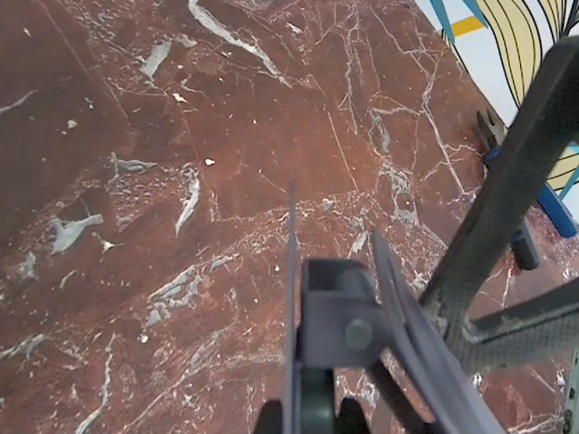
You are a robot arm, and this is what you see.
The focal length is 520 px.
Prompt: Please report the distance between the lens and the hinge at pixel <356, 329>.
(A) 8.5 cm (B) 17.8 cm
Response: A

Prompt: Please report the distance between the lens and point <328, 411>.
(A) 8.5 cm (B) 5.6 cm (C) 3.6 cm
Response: A

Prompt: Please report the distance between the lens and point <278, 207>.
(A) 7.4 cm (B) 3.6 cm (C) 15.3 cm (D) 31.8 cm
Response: D

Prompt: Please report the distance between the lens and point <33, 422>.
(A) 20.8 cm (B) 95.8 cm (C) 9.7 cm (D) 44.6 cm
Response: A

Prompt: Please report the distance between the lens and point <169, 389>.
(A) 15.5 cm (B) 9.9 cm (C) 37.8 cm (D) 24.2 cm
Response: D

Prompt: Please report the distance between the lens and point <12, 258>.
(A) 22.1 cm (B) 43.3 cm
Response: A

